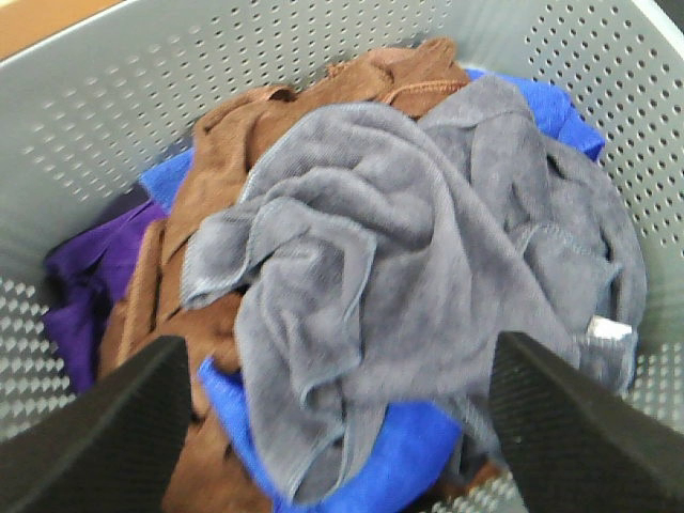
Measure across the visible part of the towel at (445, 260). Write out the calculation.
Real span ≈ 24.1 cm
Edge pixels: (240, 355), (611, 184)
Span in the image = √((611 - 240)² + (355 - 184)²) = 409 px
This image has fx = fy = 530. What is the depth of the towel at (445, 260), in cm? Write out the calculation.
Distance from the camera = focal length · real span / span in the image = 530 · 24.1 / 409 = 31.2 cm
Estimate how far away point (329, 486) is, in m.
0.24
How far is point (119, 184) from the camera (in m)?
0.32
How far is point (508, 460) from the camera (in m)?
0.11
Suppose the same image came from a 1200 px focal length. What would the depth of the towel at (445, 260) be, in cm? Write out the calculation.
Distance from the camera = focal length · real span / span in the image = 1200 · 24.1 / 409 = 70.7 cm
